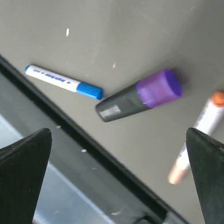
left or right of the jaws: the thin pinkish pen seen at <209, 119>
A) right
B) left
A
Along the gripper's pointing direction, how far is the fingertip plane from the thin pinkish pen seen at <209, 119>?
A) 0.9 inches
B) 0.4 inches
A
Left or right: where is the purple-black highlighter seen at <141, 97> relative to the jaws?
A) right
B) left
A
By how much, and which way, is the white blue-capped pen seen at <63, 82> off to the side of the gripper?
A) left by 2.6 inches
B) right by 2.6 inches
A
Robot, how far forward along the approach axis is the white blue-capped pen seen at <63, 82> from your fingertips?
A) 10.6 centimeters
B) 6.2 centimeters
A
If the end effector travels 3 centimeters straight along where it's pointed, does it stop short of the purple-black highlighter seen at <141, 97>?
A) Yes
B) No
A
